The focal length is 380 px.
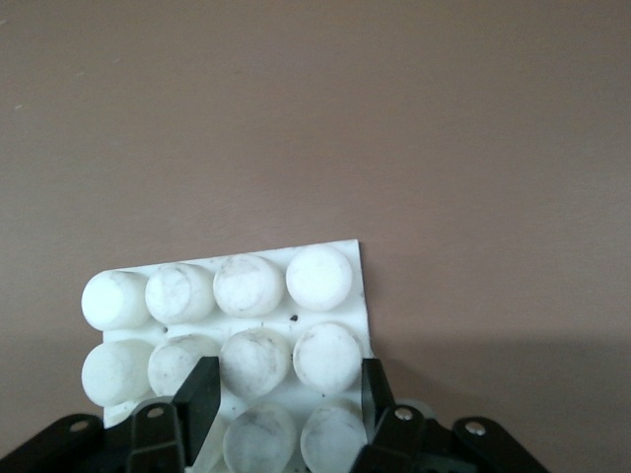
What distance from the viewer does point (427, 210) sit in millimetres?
171

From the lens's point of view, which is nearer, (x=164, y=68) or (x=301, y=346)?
(x=301, y=346)

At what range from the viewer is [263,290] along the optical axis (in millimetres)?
152

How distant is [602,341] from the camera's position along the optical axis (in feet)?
0.493

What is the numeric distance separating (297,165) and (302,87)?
0.041 m

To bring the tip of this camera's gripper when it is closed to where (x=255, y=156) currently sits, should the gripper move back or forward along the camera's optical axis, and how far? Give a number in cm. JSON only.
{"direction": "forward", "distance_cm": 2.7}

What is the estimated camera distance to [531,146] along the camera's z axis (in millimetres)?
167

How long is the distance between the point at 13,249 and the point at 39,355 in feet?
0.200

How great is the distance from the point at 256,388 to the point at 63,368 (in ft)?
0.379

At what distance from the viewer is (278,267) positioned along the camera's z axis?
0.166m

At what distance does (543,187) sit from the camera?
164 mm

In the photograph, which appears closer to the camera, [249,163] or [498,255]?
[498,255]

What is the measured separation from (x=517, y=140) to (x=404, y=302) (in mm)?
88

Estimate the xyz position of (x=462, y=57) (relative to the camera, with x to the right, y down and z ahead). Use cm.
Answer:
(6.9, -8.5, 17.9)

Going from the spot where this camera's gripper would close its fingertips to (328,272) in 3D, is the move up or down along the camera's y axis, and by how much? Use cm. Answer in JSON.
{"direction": "up", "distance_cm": 4.6}

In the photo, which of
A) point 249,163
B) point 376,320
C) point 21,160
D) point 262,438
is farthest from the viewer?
point 21,160

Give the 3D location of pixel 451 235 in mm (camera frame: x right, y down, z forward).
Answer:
(58, -1, 167)

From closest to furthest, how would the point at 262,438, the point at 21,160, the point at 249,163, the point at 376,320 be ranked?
1. the point at 262,438
2. the point at 376,320
3. the point at 249,163
4. the point at 21,160

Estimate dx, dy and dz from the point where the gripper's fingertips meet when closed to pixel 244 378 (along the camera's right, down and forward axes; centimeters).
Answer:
(-1.8, -0.5, -1.7)

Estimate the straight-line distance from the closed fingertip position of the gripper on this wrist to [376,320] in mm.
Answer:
43

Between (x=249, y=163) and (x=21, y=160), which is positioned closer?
(x=249, y=163)

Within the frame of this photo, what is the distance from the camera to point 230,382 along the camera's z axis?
14.9 cm

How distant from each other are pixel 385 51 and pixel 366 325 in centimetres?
13.2

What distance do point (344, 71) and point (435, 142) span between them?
0.058 meters

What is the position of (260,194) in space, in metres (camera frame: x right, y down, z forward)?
(-0.028, -0.021, 0.187)

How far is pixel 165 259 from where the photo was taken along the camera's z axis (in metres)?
0.192

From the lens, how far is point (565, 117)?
16.7cm
